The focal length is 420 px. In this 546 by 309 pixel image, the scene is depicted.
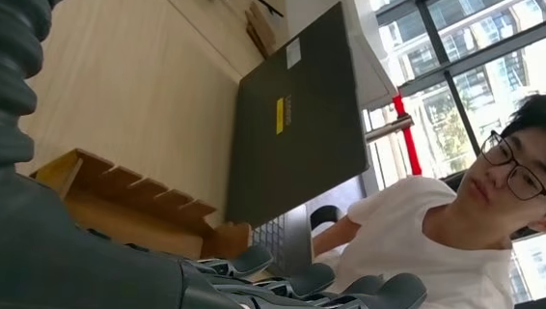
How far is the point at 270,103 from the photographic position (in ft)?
2.06

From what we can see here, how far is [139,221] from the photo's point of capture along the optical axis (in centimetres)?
39.1

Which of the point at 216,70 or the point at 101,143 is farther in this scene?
the point at 216,70

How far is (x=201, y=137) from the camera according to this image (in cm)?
59.2

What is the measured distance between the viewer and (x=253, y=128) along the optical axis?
63.0 centimetres

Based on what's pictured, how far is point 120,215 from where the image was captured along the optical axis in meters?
0.38

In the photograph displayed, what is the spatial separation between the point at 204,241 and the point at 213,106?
10.82 inches

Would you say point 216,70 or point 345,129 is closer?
point 345,129

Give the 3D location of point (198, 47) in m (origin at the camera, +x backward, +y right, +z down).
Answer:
(-0.672, -0.114, -0.165)

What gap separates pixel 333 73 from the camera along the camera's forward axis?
0.55m

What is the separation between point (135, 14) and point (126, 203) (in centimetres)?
29.1

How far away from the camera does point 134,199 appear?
1.249 feet

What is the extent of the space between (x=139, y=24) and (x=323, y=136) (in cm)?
28.2

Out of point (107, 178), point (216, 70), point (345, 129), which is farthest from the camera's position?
point (216, 70)

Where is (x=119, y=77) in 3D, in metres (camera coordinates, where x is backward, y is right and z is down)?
(-0.495, -0.173, -0.086)

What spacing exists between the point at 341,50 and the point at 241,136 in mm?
197

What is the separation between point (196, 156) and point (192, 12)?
0.27 metres

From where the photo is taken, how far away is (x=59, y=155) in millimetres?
387

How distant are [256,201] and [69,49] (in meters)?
0.26

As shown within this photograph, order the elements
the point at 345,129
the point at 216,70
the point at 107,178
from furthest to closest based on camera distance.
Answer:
1. the point at 216,70
2. the point at 345,129
3. the point at 107,178

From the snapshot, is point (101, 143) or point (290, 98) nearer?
point (101, 143)

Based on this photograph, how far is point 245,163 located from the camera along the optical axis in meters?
0.60

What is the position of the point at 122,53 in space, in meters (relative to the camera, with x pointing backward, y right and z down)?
(-0.514, -0.176, -0.118)
